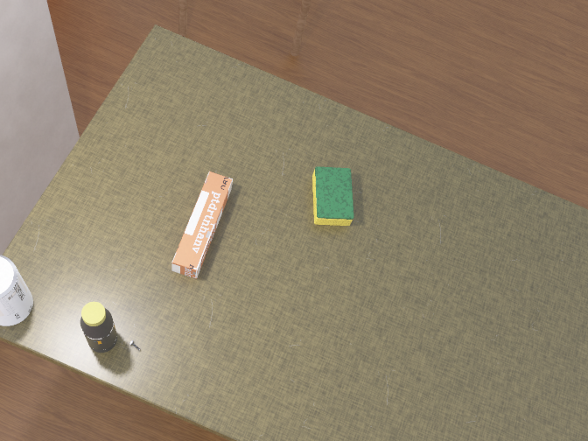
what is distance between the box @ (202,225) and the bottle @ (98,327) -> approximately 239 millimeters
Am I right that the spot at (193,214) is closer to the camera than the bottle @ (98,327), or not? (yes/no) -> no
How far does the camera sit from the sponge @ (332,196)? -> approximately 1158 millimeters
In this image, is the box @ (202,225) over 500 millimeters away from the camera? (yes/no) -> yes
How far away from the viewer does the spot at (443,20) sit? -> approximately 2561 millimeters
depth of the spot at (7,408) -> approximately 1791 millimeters
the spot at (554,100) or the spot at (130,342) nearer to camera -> the spot at (130,342)
